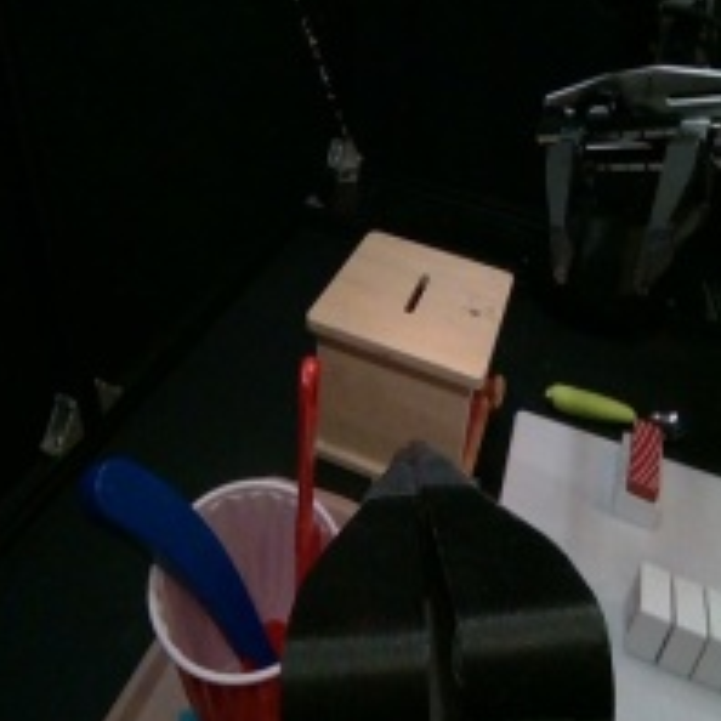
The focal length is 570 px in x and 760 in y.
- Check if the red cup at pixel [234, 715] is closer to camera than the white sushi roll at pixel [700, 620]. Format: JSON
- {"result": true}
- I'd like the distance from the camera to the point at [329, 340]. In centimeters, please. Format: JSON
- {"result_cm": 46.1}
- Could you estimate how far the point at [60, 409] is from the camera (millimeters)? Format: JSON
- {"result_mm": 483}
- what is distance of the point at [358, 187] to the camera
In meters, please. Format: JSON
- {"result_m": 0.910}
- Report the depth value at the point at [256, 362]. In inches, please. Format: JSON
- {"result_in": 23.7}
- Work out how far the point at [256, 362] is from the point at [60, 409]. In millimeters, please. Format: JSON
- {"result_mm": 185}
